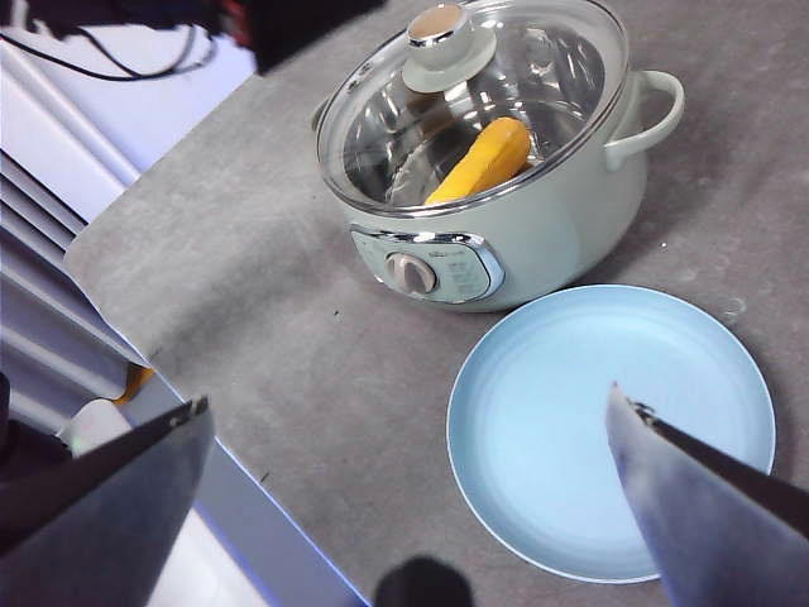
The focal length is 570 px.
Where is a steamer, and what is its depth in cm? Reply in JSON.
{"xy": [531, 240], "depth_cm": 38.8}
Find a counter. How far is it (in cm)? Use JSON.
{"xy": [291, 342], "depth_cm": 54.1}
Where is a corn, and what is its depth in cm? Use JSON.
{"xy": [482, 161], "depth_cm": 46.0}
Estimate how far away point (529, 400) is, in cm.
41.5
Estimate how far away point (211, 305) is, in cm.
61.3
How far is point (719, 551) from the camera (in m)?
0.094
